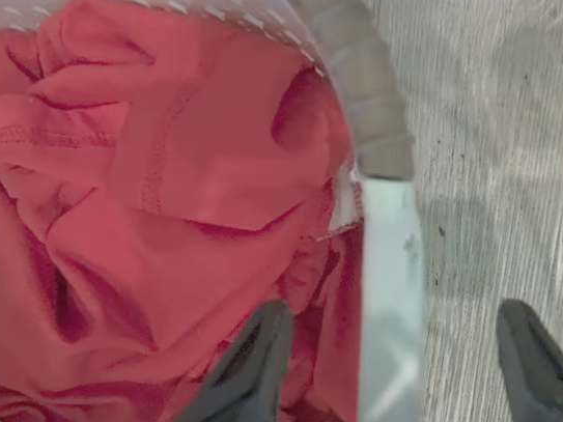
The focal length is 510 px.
Between the surface at <429, 24> and the surface at <151, 307>, the greater distance from the camera belongs to the surface at <429, 24>.
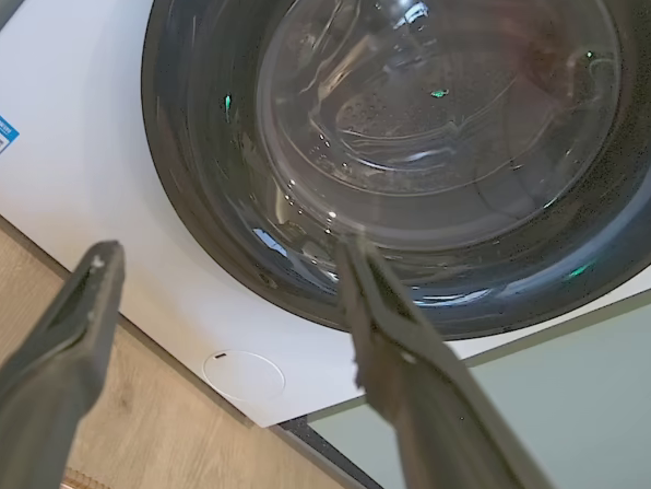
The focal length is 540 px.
Between the surface at <219, 415> and the surface at <492, 262>, the greater distance from the camera belongs to the surface at <219, 415>.
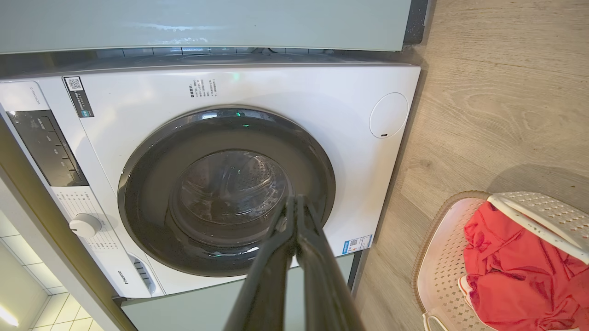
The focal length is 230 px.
Between the surface at <467, 259> and the surface at <442, 202>, the greater distance from the camera belongs to the surface at <442, 202>.
